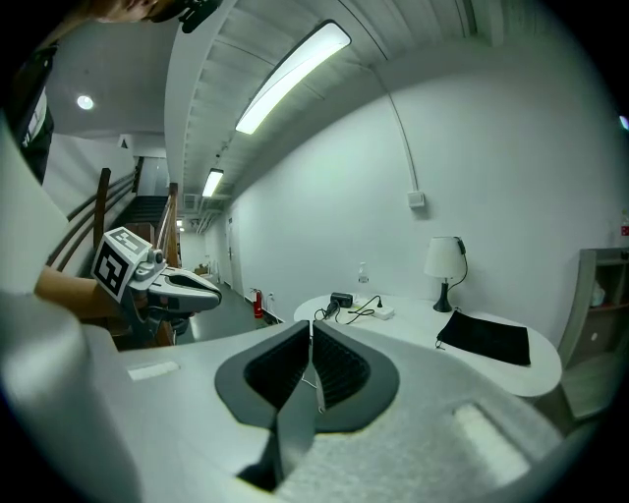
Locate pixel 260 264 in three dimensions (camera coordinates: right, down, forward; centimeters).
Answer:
(-79.1, 24.6, 216.3)

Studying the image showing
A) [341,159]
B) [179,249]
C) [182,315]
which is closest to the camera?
[182,315]

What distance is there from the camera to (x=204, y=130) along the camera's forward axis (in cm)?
126.0

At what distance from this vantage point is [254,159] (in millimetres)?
2173

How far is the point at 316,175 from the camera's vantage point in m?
1.24

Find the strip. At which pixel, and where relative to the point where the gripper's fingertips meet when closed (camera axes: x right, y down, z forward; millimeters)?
(378, 312), offset (309, 246, 519)

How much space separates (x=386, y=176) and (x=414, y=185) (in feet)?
0.60

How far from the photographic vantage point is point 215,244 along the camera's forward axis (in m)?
4.72

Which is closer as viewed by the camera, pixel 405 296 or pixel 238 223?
pixel 405 296

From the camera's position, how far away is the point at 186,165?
183.4cm

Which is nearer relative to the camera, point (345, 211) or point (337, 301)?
point (337, 301)

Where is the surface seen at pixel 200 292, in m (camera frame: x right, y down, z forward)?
(-0.162, 0.063, 0.181)

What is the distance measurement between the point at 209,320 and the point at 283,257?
5.855 ft

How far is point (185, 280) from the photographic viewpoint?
201 millimetres

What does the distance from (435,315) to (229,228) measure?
3955mm

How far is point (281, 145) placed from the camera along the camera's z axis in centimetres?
160.4

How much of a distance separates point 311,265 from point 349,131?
118.8cm

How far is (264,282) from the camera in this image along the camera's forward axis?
2118mm
